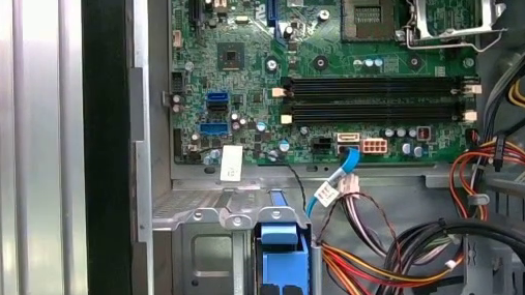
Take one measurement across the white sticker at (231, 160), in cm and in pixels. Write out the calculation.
Real span ≈ 2.3 cm
Edges: (230, 180), (232, 145)
Span in the image = √((232 − 230)² + (180 − 145)²) = 35 px
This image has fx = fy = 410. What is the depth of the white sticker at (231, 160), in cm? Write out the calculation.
Depth = focal length × real span ÷ span in the image = 410 × 2.3 ÷ 35 = 26.9 cm
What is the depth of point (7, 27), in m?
0.346
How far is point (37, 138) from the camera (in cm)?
34.8
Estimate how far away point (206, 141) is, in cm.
32.5
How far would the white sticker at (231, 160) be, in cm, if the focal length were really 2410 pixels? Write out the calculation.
Depth = focal length × real span ÷ span in the image = 2410 × 2.3 ÷ 35 = 158.4 cm
